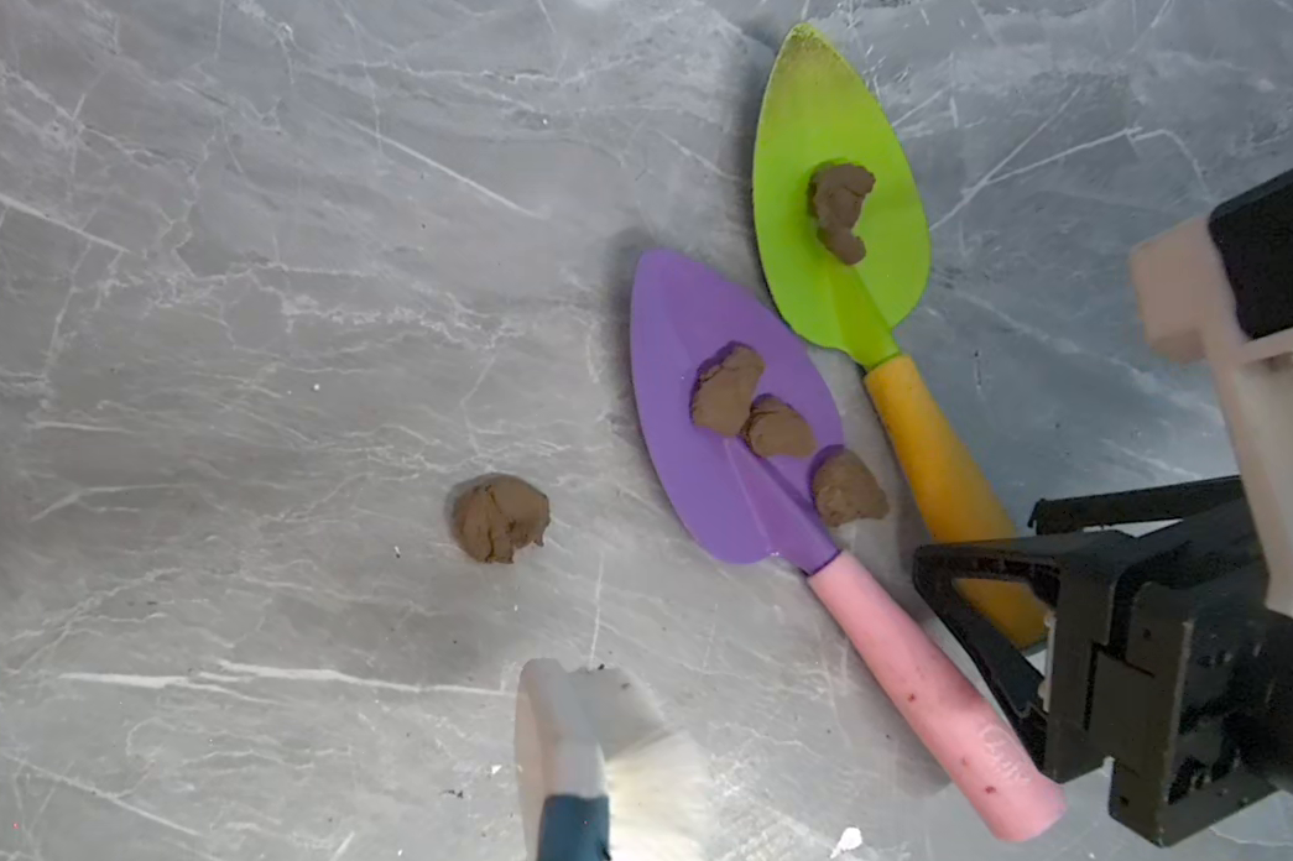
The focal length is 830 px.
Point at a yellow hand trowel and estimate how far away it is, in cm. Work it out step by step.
Location: (823, 119)
Opposite edges: (786, 40), (927, 529)
Apparent span = √((927 - 786)² + (529 - 40)²) = 509 px
Real span ≈ 16.7 cm
Distance from the camera = focal length · real span / apparent span = 830 · 16.7 / 509 = 27.2 cm
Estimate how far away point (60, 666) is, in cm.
22.9
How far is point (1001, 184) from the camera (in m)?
0.329
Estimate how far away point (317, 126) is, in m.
0.259
